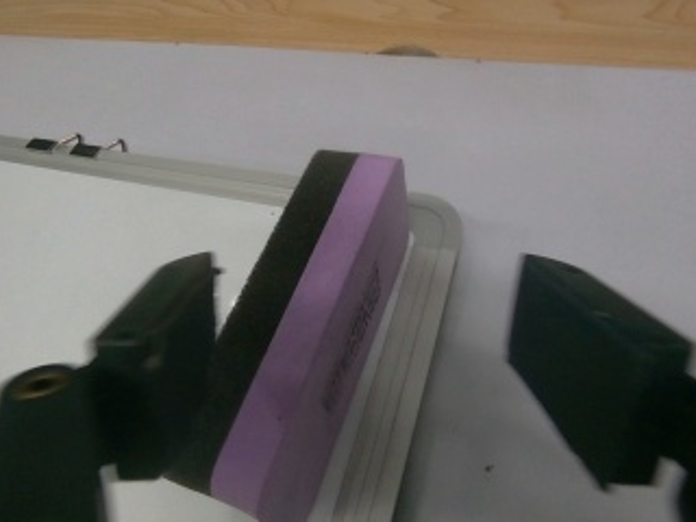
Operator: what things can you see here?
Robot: an eraser, a whiteboard, two binder clips and gripper fingers
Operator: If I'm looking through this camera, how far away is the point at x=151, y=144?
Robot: 260 millimetres
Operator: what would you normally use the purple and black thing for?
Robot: wiping marker off a whiteboard
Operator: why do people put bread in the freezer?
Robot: freezing it keeps it from going stale or mouldy for much longer.
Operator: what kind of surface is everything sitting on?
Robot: a plain white or pale grey surface
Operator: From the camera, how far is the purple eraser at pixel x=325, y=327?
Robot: 120 millimetres
